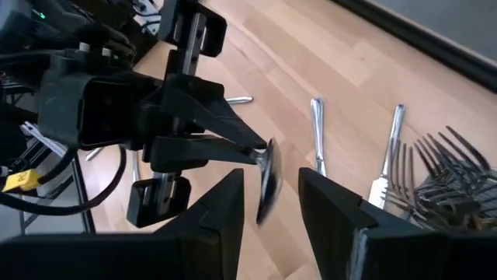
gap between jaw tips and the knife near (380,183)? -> The knife near (380,183) is 30.3 centimetres away.
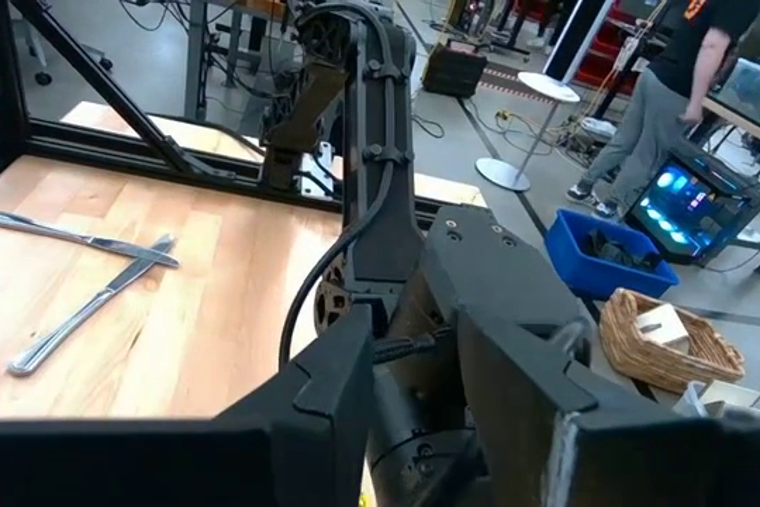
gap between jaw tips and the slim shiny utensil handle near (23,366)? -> The slim shiny utensil handle near (23,366) is 43.7 centimetres away.
